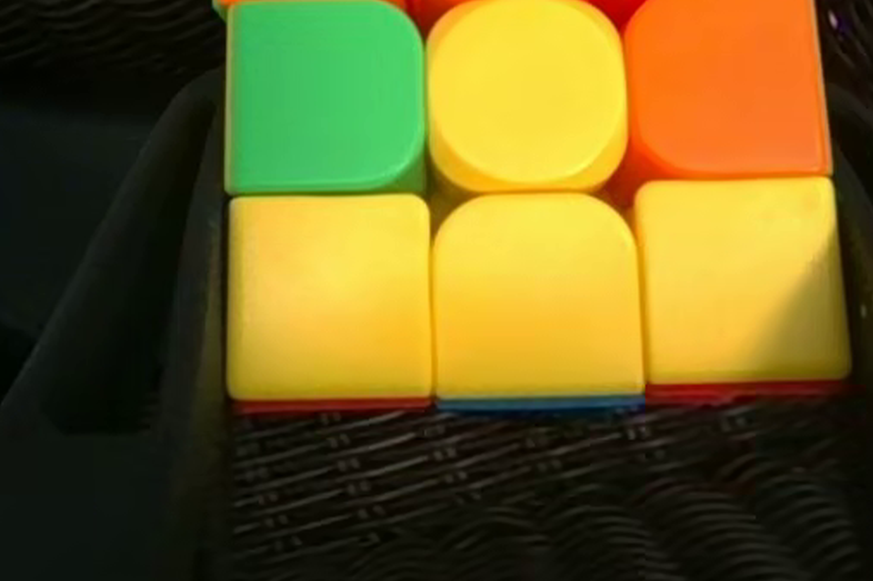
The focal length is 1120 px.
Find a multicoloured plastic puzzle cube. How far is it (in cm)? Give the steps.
Pixel: (528, 137)
Opposite edges: (226, 133), (822, 97)
Size in the image = sqrt((822 - 226)^2 + (133 - 97)^2) = 597 px
Physical size ≈ 5.8 cm
Depth = focal length * physical size / size in the image = 1120 * 5.8 / 597 = 10.9 cm
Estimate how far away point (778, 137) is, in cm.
10.7
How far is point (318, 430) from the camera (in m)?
0.263
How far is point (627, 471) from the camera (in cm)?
25.6
